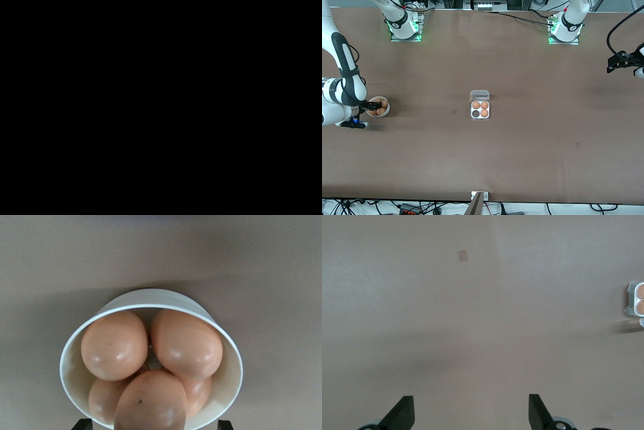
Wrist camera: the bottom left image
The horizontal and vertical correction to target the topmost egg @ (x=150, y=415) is 0.3 cm left and 1.8 cm up.
